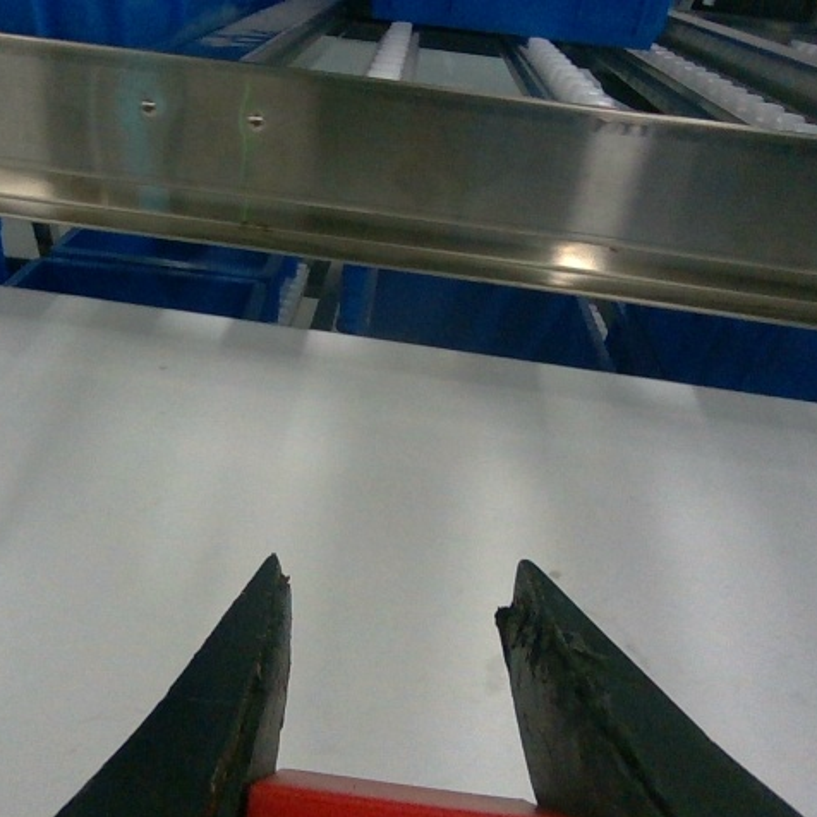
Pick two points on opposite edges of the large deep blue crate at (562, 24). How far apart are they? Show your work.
Physical size ≈ 27.1 cm
Edge pixels: (428, 24), (665, 24)
Size in pixels = 665 − 428 = 237 px
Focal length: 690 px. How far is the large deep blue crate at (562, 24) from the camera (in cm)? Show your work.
Depth = focal length × physical size / size in pixels = 690 × 27.1 / 237 = 78.9 cm
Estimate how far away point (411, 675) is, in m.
0.322
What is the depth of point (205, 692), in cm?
7.2
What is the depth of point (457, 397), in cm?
46.3
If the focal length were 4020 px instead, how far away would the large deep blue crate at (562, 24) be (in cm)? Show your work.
Depth = focal length × physical size / size in pixels = 4020 × 27.1 / 237 = 459.7 cm
